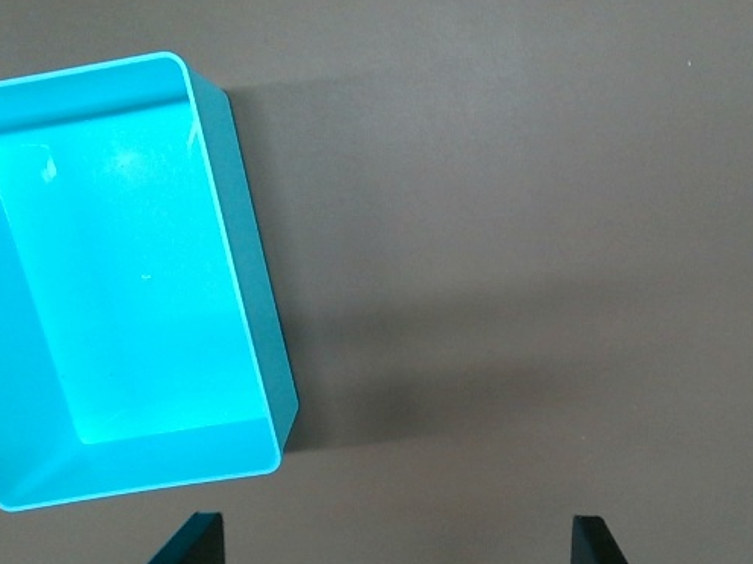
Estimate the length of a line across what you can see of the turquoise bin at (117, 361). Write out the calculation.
True size ≈ 31.9 cm
Edges: (65, 70), (140, 489)
Apparent size = √((140 − 65)² + (489 − 70)²) = 426 px
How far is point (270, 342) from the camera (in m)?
0.493
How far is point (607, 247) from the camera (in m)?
0.526
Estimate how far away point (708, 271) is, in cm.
53.1
